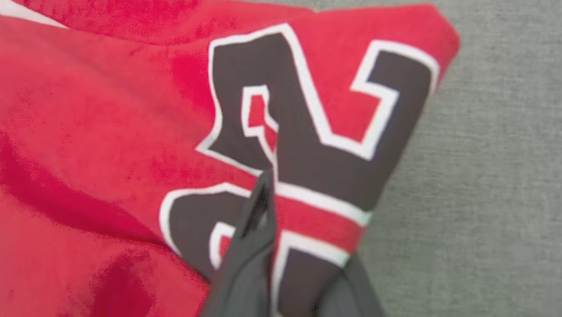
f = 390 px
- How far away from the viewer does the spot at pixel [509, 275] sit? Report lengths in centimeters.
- 14.2 centimeters
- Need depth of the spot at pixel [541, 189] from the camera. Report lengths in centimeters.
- 14.5 centimeters
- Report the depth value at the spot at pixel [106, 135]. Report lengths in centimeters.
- 13.5 centimeters
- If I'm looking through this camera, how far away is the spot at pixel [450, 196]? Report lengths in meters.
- 0.149 meters
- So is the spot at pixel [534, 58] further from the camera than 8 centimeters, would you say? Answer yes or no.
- yes
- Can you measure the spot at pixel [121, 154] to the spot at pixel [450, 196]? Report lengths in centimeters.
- 12.4 centimeters
